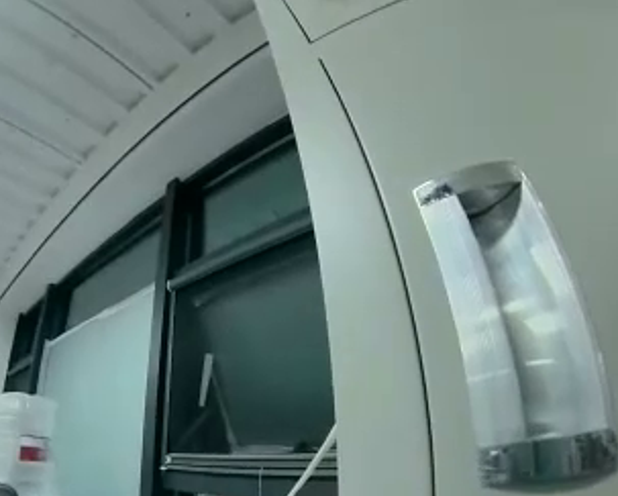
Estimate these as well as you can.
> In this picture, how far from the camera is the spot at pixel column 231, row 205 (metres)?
1.602
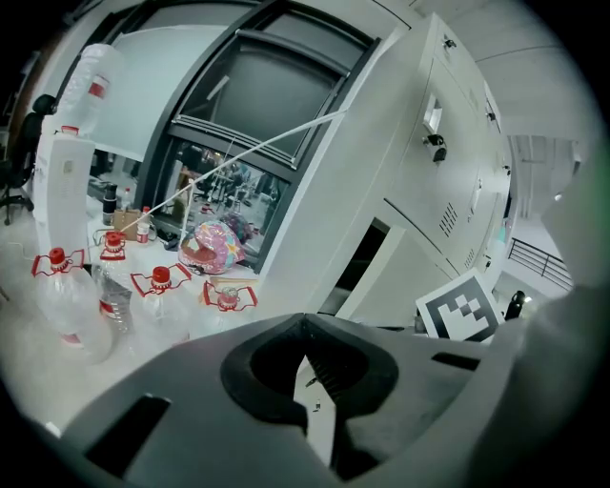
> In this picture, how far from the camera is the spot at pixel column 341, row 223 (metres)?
0.219
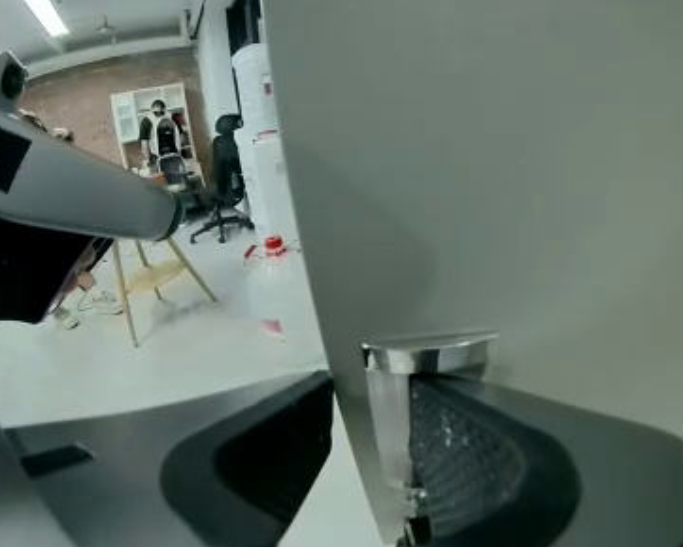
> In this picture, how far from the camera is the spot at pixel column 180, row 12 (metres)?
2.597
